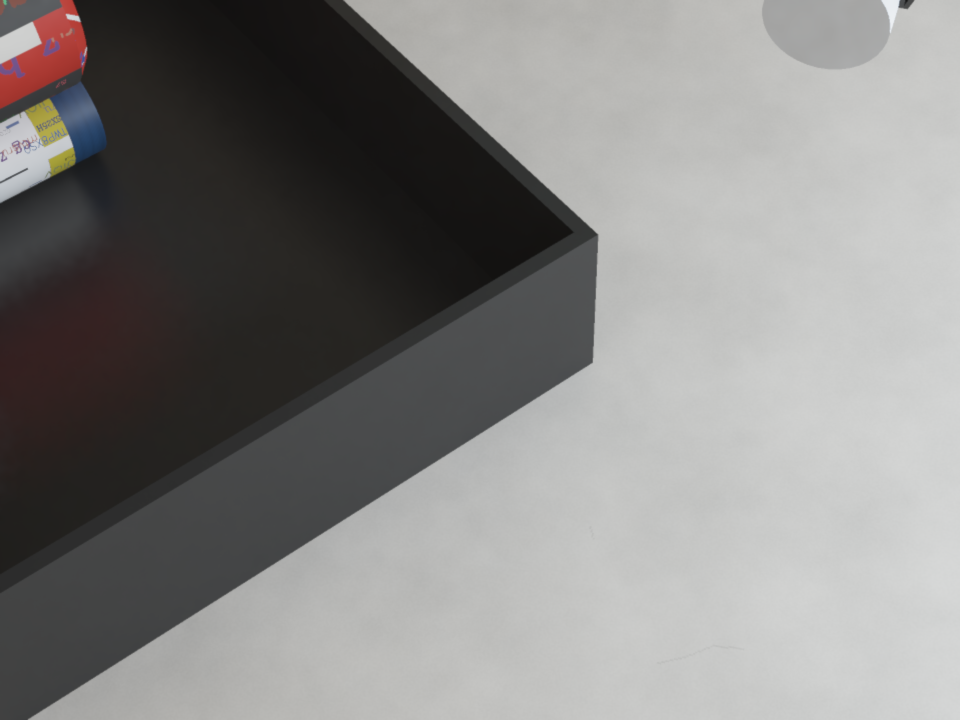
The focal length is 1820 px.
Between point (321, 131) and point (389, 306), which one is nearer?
point (389, 306)

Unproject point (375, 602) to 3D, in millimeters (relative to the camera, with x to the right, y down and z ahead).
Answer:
(-37, 86, 649)

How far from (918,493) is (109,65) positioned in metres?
0.402

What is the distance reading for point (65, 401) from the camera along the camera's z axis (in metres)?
0.703

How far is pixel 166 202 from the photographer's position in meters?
0.766

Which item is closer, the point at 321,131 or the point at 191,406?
the point at 191,406

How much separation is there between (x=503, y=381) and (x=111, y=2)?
0.984ft

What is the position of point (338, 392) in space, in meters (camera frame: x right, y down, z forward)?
(-0.048, 0.011, 0.614)

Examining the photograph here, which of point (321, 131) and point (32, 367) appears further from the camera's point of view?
point (321, 131)

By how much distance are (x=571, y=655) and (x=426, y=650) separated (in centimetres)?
5.1

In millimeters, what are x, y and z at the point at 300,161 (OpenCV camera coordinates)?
(-77, -85, 779)

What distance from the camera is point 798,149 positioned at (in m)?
0.781

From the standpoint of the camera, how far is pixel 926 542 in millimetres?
659

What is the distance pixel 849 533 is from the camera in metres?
0.662

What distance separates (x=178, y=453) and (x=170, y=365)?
0.043m

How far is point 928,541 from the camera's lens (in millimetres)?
659

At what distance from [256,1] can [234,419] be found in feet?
0.673

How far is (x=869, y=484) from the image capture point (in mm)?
675

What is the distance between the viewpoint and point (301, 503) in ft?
2.115

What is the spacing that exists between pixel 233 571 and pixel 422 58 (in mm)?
281

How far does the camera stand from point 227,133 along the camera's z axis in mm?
791
